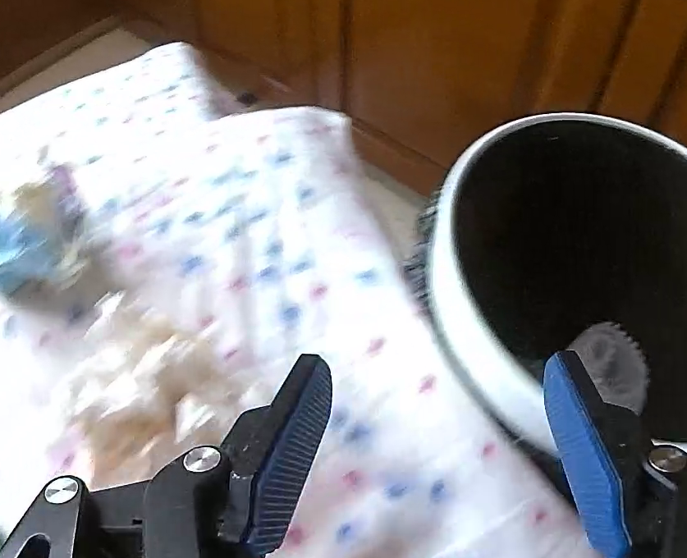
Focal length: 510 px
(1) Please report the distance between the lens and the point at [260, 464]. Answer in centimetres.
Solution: Roughly 8.3 cm.
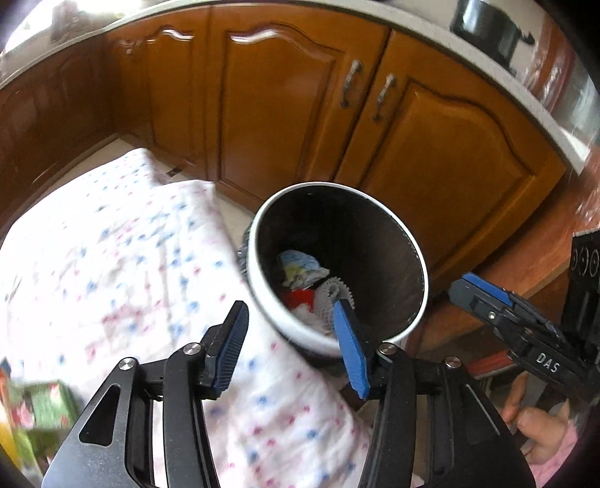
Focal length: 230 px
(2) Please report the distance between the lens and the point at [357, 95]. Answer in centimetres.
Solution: Roughly 37.6 cm.
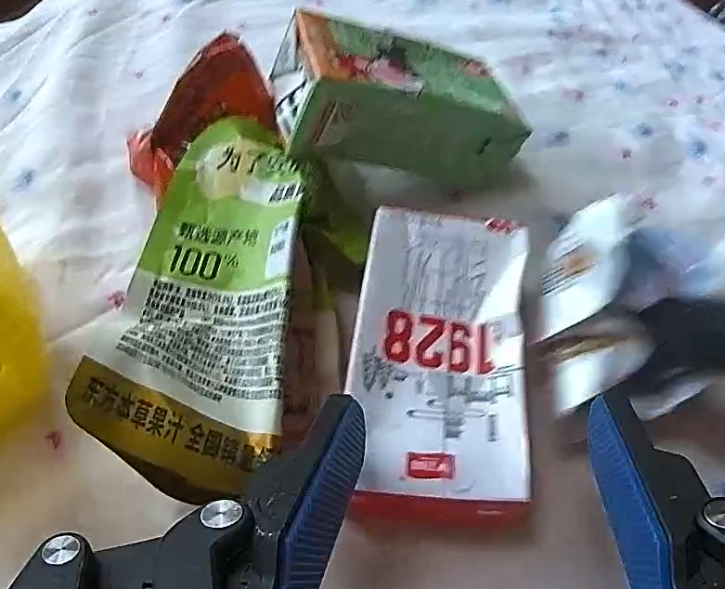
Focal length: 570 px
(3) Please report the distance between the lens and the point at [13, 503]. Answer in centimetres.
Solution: Roughly 14.7 cm.
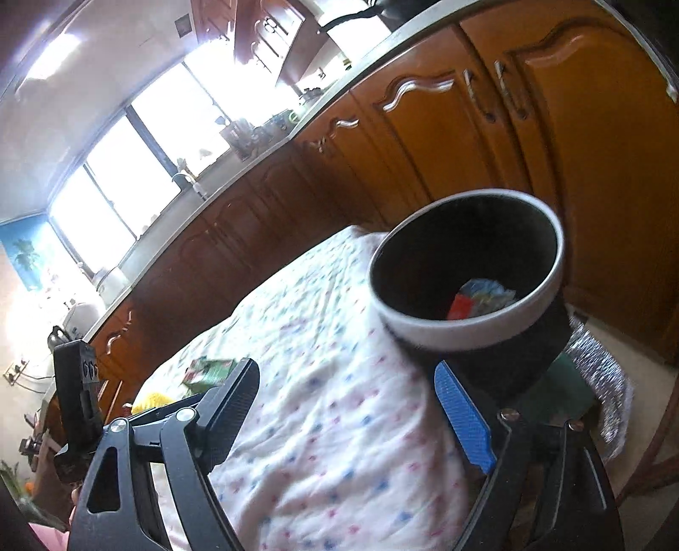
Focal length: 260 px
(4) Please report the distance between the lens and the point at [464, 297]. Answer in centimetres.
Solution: Roughly 29.4 cm.
